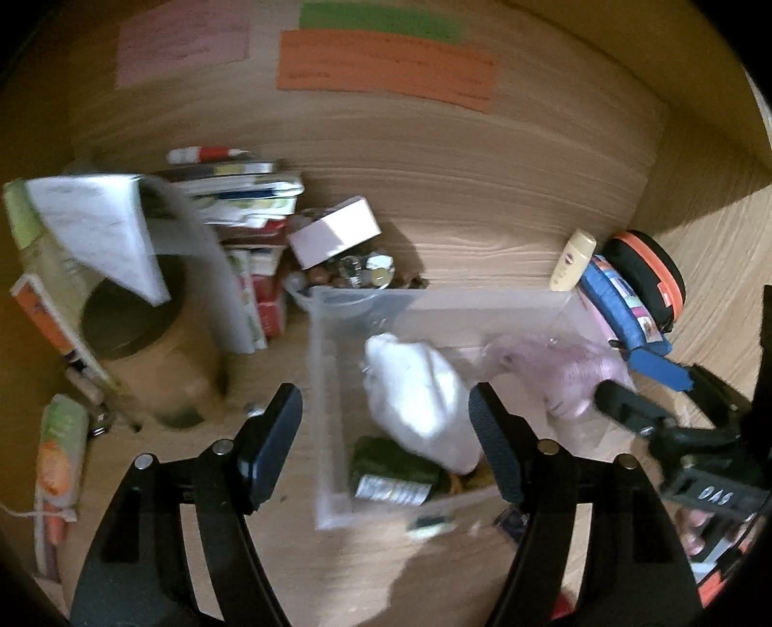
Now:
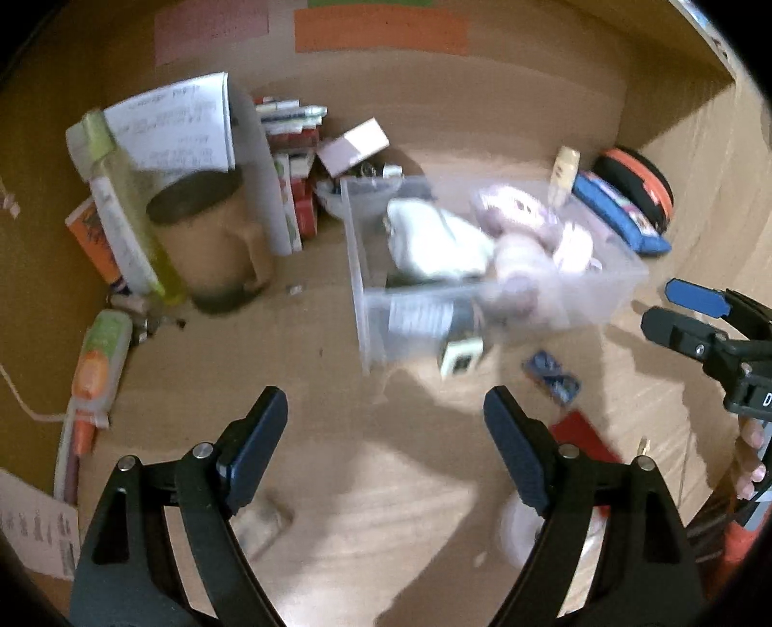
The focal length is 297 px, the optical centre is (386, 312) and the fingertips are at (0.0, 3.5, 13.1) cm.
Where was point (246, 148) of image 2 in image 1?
[192, 245]
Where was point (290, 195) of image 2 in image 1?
[252, 294]
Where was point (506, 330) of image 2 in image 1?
[484, 494]
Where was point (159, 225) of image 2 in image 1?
[96, 351]
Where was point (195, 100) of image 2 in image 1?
[106, 208]
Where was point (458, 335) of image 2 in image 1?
[431, 507]
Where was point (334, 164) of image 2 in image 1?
[309, 256]
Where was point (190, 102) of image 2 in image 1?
[101, 208]
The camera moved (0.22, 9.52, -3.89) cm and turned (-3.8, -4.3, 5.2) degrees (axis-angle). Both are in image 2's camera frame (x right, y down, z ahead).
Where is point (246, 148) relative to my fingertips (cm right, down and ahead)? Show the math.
In image 1: (192, 245)
Lens distortion: too large to triangulate
Estimated depth ≈ 20.3 cm
Right of the camera ≈ -11.8 cm
Down from the camera ≈ -13.8 cm
Offset = (right, down, depth) − fingertips = (-11.8, -13.8, 20.3) − (0.0, 3.5, 13.1) = (-11.8, -17.3, 7.2) cm
Between the fingers? no
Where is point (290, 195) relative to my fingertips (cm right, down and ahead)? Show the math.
In image 1: (252, 294)
Lens distortion: too large to triangulate
Estimated depth ≈ 26.3 cm
Right of the camera ≈ -9.4 cm
Down from the camera ≈ -11.5 cm
Offset = (right, down, depth) − fingertips = (-9.4, -11.5, 26.3) − (0.0, 3.5, 13.1) = (-9.4, -15.0, 13.2) cm
Between the fingers? no
